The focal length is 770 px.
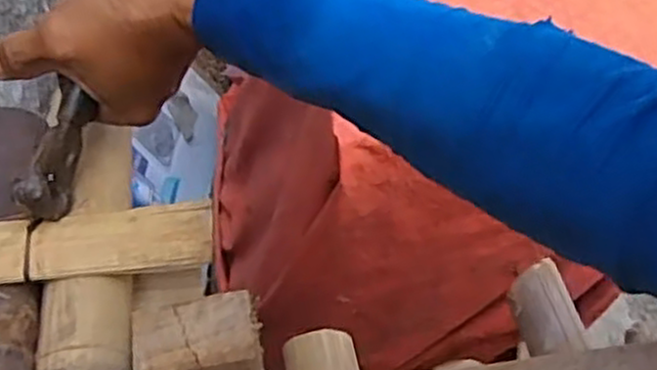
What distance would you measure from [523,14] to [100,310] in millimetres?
1050

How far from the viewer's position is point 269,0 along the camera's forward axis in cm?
33.2

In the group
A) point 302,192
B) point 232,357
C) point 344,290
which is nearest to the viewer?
point 232,357

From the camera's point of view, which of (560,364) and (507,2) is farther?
(507,2)

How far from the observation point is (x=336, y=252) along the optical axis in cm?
123.7

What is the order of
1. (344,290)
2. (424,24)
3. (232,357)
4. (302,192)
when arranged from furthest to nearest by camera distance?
(344,290), (302,192), (232,357), (424,24)

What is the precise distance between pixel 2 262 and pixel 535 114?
0.852 ft

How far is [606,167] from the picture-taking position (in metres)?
0.281

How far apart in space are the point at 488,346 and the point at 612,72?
134.0cm

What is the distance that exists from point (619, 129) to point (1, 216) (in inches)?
11.84

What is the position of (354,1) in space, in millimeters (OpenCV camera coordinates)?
(11, -81, 334)

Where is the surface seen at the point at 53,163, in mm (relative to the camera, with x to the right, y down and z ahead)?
(-138, -11, 381)

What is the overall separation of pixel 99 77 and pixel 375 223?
0.832 metres

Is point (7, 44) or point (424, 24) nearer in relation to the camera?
point (424, 24)

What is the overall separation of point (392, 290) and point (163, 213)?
1010 millimetres

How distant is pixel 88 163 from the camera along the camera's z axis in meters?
0.422

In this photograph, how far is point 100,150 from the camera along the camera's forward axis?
42.9cm

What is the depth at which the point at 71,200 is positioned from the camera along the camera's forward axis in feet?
1.334

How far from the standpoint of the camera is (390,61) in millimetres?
315

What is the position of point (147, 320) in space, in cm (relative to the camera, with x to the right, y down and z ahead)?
(-9.1, 6.8, 38.6)

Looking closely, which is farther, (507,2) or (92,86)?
(507,2)

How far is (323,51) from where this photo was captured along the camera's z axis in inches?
12.72

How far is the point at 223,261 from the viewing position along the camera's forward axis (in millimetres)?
1914
